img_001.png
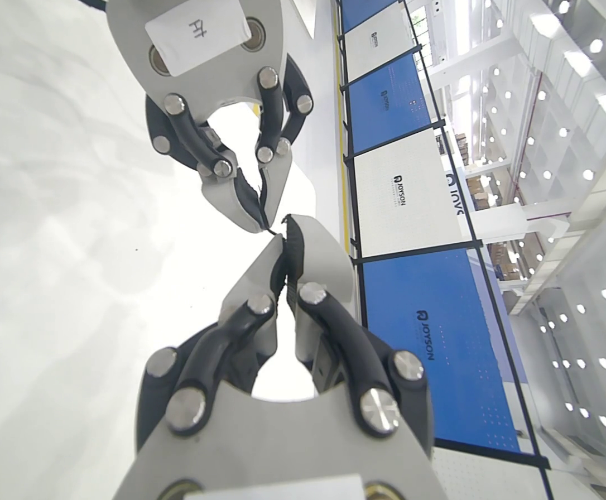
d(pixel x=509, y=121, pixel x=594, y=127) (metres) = 1.9
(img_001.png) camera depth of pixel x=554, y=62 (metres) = 2.8
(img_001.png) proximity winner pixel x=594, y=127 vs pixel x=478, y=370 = pixel x=478, y=370
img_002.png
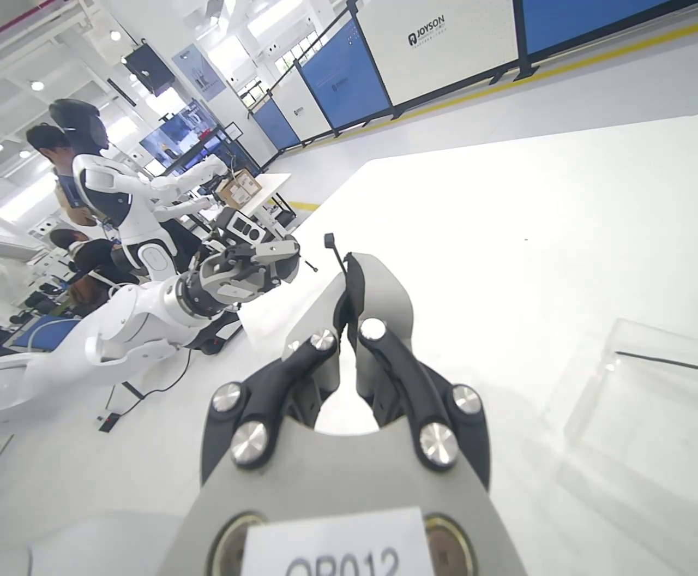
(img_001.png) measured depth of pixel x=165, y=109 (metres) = 0.1
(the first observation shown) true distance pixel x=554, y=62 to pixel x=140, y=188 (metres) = 4.6
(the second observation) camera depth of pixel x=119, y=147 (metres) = 3.4
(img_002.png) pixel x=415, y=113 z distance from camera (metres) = 2.3
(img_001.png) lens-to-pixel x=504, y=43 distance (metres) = 3.4
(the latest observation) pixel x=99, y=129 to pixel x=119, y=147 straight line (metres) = 3.2
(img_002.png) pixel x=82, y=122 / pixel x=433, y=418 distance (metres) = 1.9
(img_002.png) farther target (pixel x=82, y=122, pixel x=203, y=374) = pixel x=203, y=374
